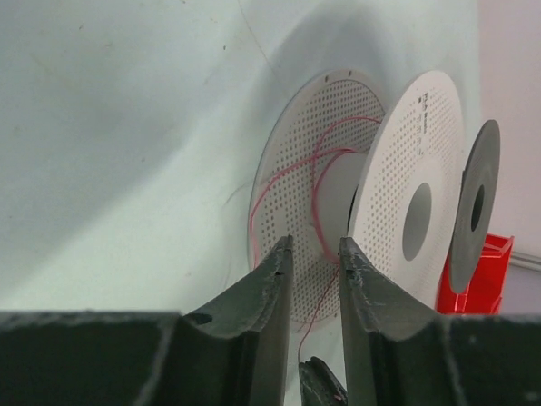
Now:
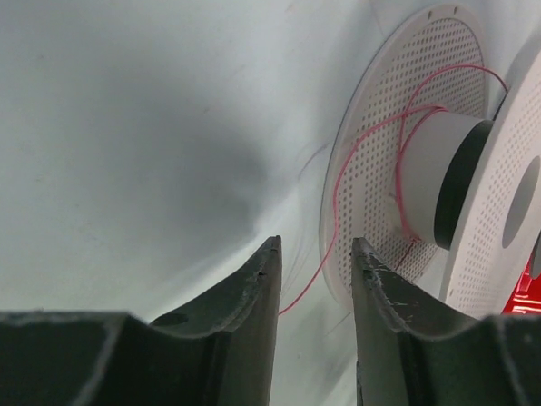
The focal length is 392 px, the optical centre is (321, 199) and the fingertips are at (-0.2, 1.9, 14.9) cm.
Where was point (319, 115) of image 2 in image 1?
[236, 161]
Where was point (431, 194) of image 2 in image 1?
[342, 221]
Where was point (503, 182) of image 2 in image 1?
[386, 203]
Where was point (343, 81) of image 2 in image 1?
[256, 133]
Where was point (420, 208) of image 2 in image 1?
[336, 234]
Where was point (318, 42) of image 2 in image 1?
[231, 106]
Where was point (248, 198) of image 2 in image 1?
[179, 231]
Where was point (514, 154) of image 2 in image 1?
[392, 181]
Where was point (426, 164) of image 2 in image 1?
[336, 196]
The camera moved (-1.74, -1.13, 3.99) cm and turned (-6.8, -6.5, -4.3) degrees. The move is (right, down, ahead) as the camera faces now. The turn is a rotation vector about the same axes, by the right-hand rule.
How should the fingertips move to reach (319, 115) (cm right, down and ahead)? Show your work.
Match in image 1: (236, 161)
Lens distortion: small
Without the rotation = (236, 161) rotated by (6.8, 6.5, 4.3) degrees = (285, 110)
Parallax in x = 285 - 319 = -34 px
Pixels from centre = 285 - 321 = -36 px
Depth = (focal length * move right - pixels from centre * move ahead) / parallax = (392 * (-1.74) - (-36) * 3.99) / (-34) = (-682.08 - (-143.64)) / (-34) = -538.44 / (-34) = 15.8 cm
Right of the camera = (x - centre x) * depth / focal length = (319 - 321) * 15.8 / 392 = -0.1 cm
Down from the camera = (y - centre y) * depth / focal length = (115 - 199) * 15.8 / 392 = -3.4 cm
Offset = (right, down, depth) - fingertips = (-0.1, -3.4, 15.8) - (-0.2, 1.9, 14.9) = (0.1, -5.3, 0.9) cm
Between the fingers? no
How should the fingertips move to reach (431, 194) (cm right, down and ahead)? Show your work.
Match in image 1: (342, 221)
Lens distortion: small
Without the rotation = (342, 221) rotated by (6.8, 6.5, 4.3) degrees = (387, 178)
Parallax in x = 387 - 431 = -44 px
Pixels from centre = 387 - 321 = 66 px
Depth = (focal length * move right - pixels from centre * move ahead) / parallax = (392 * (-1.74) - 66 * 3.99) / (-44) = (-682.08 - 263.34) / (-44) = -945.42 / (-44) = 21.5 cm
Right of the camera = (x - centre x) * depth / focal length = (431 - 321) * 21.5 / 392 = 6.0 cm
Down from the camera = (y - centre y) * depth / focal length = (194 - 199) * 21.5 / 392 = -0.3 cm
Offset = (right, down, depth) - fingertips = (6.0, -0.3, 21.5) - (-0.2, 1.9, 14.9) = (6.2, -2.2, 6.6) cm
Between the fingers? no
